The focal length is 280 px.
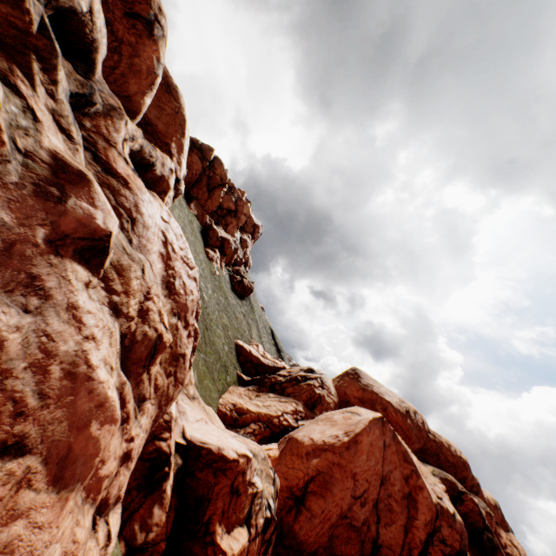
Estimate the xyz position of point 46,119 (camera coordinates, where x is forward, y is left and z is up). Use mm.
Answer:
(3000, 2498, 1711)

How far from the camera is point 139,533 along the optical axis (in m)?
8.19

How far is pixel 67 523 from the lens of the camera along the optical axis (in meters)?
3.12

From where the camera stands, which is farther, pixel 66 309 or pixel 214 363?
pixel 214 363

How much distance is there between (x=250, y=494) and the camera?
12250mm

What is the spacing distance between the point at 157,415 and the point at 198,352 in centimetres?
2924

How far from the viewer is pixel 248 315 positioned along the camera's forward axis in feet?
201

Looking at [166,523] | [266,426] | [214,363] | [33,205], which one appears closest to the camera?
[33,205]

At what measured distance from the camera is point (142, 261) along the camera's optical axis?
4543 mm

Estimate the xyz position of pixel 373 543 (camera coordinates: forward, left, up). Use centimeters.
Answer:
(2248, -769, -2147)

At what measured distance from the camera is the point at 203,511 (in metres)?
10.1

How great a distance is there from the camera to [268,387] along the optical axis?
124ft

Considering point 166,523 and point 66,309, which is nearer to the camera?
point 66,309

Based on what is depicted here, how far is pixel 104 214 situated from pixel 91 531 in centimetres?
422

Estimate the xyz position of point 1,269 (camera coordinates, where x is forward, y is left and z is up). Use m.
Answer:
(2.49, 2.48, 0.07)

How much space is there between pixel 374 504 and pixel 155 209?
28.5 m

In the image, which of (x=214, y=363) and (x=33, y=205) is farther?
(x=214, y=363)

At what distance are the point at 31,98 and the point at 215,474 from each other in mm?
12015

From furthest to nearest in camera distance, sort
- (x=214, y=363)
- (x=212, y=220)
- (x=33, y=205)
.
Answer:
(x=212, y=220)
(x=214, y=363)
(x=33, y=205)

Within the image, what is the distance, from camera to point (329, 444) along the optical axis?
21.6m

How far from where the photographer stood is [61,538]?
303 cm

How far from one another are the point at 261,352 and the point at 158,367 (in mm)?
48512

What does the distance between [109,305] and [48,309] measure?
89cm
